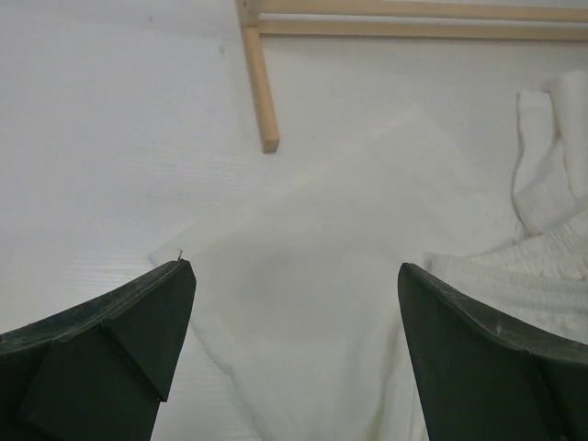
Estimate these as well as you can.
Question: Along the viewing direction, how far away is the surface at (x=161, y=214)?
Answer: 0.336 m

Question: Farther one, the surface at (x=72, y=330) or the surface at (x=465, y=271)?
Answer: the surface at (x=465, y=271)

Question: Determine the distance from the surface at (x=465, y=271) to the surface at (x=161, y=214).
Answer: 0.270 m

